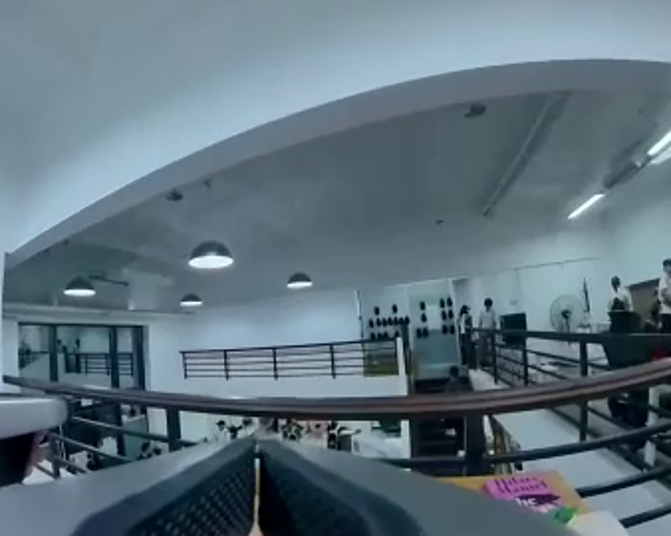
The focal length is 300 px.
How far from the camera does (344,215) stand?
5.541 m

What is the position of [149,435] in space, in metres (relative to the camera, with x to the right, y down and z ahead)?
(-0.892, 0.845, 1.171)

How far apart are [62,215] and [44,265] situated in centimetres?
361.0

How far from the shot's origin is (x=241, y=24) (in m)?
1.398

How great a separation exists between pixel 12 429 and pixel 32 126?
3.514m

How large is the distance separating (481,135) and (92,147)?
4.183 metres

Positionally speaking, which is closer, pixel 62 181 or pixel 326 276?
pixel 62 181

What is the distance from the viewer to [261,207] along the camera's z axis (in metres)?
4.701

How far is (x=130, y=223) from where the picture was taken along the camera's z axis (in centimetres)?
423.6

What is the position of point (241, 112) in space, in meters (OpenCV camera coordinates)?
(-0.405, -0.727, 1.258)

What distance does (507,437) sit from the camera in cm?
378.8

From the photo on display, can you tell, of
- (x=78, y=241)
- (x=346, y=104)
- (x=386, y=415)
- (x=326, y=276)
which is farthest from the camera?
(x=326, y=276)

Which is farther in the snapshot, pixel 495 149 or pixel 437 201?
pixel 437 201

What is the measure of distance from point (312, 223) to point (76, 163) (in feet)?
14.100

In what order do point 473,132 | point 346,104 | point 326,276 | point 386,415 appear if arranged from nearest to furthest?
point 386,415 → point 346,104 → point 473,132 → point 326,276

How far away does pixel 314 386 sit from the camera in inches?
249.69

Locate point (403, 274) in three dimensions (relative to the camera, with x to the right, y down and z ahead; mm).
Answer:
(1402, 137, 6253)

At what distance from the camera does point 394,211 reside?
561.6 cm

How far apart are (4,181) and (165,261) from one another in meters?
4.214

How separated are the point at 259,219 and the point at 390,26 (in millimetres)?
4247

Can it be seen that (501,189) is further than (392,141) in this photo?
Yes

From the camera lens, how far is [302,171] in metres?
3.925

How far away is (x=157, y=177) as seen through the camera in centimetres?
138.6
